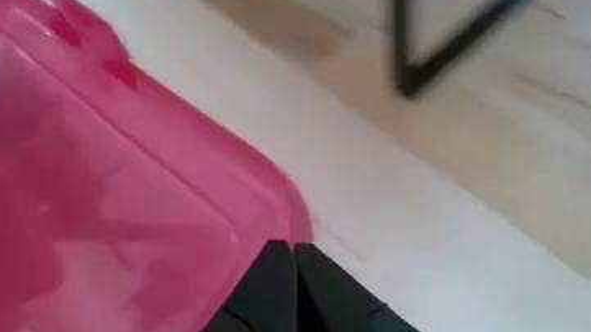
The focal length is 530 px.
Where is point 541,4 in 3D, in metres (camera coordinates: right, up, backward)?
(0.105, 0.070, -0.245)

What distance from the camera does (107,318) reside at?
20.5 cm

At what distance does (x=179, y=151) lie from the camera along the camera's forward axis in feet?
0.786

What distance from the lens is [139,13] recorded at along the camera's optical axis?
301mm

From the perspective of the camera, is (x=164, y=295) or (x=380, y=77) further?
(x=380, y=77)

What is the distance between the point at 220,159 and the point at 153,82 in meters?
0.065

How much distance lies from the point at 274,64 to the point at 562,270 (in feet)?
0.485

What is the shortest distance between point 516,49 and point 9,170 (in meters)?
0.244

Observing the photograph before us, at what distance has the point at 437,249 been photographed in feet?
0.643

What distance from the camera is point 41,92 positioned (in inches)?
10.94

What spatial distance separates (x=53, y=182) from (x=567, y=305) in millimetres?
217

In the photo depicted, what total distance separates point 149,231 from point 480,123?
142 millimetres

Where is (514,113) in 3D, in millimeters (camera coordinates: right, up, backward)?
(84, 20, -219)

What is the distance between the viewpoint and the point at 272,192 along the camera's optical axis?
21.9 centimetres

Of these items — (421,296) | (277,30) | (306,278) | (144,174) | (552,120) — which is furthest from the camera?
(277,30)

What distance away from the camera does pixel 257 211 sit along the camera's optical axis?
0.708ft

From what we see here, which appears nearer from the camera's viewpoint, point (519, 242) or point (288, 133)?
point (519, 242)

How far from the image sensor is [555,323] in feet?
0.579

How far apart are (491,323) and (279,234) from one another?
0.079m

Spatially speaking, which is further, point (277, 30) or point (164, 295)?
point (277, 30)

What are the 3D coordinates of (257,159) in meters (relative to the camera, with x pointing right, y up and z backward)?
(-0.017, 0.003, -0.230)

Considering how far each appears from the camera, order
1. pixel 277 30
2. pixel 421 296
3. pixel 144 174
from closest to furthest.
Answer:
pixel 421 296
pixel 144 174
pixel 277 30

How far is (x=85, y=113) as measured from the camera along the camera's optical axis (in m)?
0.263
